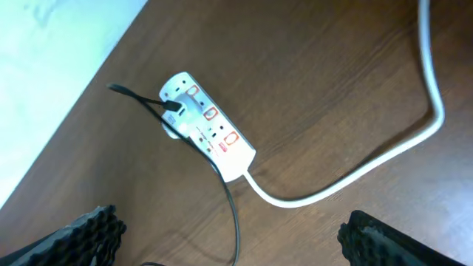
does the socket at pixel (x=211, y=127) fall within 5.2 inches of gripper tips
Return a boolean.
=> false
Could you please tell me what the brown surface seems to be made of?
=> Wood or wood laminate
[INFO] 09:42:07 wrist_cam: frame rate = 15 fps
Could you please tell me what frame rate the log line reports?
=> The log line reports a frame rate of 15 fps.
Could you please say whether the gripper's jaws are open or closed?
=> Wide open
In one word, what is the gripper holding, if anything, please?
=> Nothing
